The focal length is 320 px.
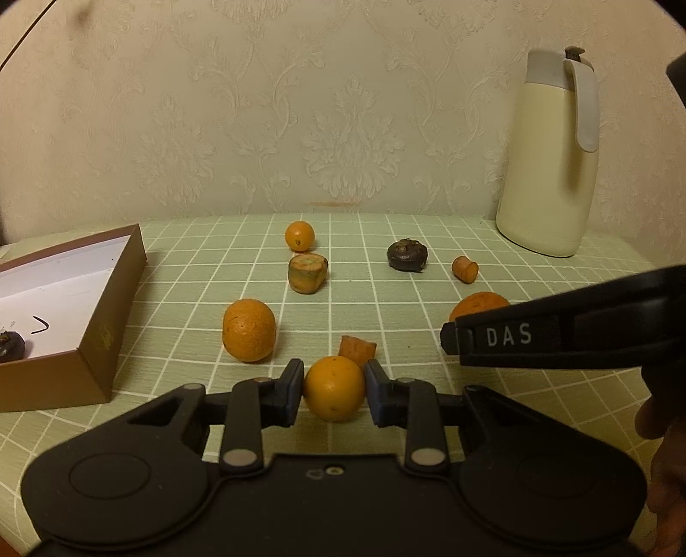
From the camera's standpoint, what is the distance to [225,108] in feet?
1.211

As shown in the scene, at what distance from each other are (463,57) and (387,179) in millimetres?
222

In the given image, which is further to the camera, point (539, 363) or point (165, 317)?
point (165, 317)

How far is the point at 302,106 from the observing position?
375 mm

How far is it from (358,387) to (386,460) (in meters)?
0.078

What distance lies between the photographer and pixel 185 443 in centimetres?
6.7

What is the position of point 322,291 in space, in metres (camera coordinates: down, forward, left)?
(0.000, 0.273, 0.013)

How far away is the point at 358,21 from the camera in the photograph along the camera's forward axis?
0.308 meters

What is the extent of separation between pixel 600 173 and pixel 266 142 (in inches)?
22.92

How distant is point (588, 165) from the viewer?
27.0 cm

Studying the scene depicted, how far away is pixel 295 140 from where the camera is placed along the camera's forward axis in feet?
1.315

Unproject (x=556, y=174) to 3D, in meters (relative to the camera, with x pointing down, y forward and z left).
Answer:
(-0.136, 0.290, -0.256)

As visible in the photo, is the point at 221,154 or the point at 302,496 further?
the point at 221,154

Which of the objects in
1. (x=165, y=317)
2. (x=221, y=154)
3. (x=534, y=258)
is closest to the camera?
(x=165, y=317)

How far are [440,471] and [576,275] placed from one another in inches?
14.59

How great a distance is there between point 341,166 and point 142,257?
0.934 feet

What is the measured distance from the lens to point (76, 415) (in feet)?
0.473

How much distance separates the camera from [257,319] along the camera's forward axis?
0.186 m

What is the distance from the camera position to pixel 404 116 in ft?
1.263

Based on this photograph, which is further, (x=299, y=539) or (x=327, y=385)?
(x=327, y=385)

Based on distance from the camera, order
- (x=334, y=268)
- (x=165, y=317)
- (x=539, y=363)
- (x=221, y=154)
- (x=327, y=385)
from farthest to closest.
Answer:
1. (x=221, y=154)
2. (x=334, y=268)
3. (x=165, y=317)
4. (x=327, y=385)
5. (x=539, y=363)

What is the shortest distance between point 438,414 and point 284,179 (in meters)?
0.412

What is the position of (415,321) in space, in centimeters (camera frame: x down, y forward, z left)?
(2.3, 24.0, -6.0)
